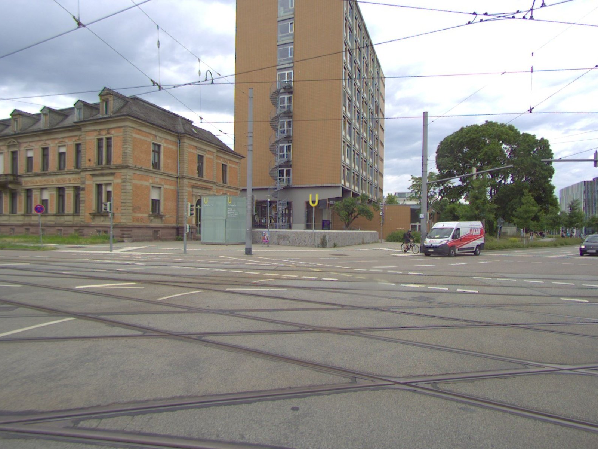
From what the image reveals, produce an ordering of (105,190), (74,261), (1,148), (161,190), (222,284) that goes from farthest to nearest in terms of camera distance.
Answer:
(1,148), (161,190), (105,190), (74,261), (222,284)

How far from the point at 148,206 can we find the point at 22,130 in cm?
1688

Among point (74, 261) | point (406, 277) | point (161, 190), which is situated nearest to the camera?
point (406, 277)

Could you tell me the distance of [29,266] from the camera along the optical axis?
40.8ft

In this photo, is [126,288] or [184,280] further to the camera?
[184,280]

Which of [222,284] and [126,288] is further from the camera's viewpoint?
[222,284]

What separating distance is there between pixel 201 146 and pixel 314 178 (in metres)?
19.1

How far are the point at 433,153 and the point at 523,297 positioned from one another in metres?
70.9

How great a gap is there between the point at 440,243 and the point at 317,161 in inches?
1226

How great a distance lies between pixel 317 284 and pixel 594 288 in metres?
7.05

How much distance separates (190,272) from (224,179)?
37.4 m

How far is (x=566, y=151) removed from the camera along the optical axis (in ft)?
77.8

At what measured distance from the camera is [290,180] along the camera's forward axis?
2213 inches

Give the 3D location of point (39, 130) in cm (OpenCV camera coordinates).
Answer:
(-2691, -936, 3672)

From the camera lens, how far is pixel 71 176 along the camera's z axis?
35.4m

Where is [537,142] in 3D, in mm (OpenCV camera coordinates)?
(36998, -12250, 59479)

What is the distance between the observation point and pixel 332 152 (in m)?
54.0

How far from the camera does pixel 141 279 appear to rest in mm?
9804

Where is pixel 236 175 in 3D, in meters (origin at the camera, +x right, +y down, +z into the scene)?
(-8.60, -6.43, 50.09)

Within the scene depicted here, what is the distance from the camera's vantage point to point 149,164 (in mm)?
34810

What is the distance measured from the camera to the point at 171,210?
37.7 m

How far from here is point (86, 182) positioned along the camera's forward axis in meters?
33.6

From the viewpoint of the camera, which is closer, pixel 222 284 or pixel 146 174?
pixel 222 284
